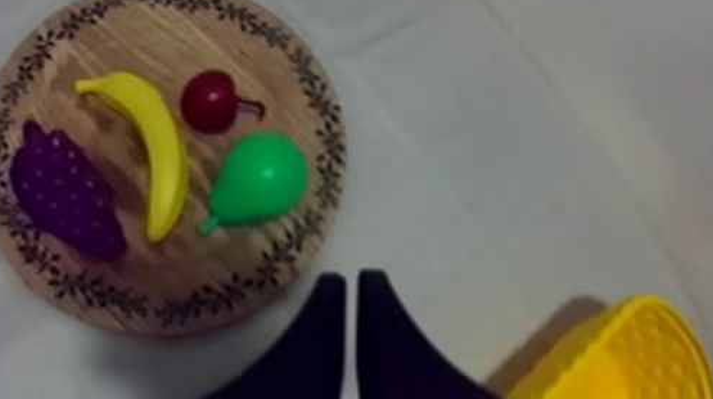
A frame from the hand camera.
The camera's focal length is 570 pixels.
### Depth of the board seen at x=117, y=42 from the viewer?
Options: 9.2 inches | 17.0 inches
17.0 inches

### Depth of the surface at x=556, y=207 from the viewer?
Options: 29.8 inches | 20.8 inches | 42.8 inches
20.8 inches

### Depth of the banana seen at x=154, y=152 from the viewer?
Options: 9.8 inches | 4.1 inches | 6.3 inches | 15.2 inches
15.2 inches

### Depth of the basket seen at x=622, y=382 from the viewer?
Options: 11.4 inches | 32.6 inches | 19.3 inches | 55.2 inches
19.3 inches

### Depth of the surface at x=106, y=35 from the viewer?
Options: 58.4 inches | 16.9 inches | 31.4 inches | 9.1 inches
16.9 inches

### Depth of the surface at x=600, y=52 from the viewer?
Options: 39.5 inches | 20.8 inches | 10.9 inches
20.8 inches

